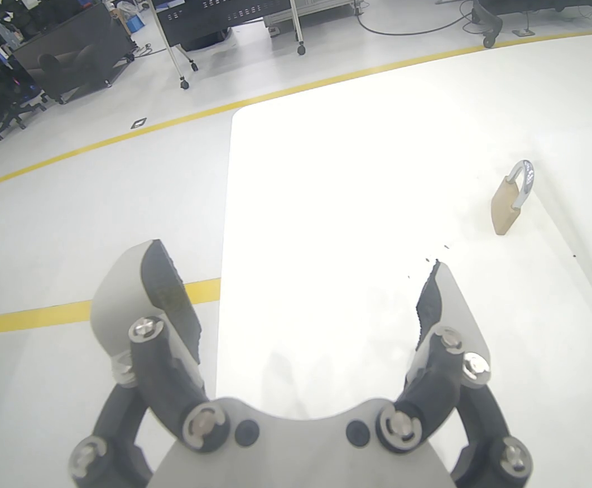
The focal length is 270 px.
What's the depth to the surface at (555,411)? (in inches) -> roughly 6.5 inches
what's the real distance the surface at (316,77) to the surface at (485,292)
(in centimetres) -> roughly 221.5 centimetres
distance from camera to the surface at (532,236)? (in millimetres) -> roughly 235 millimetres
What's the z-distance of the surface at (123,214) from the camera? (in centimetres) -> roughly 163.4 centimetres
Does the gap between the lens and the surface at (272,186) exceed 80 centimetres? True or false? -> false
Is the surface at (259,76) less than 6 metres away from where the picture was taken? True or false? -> true
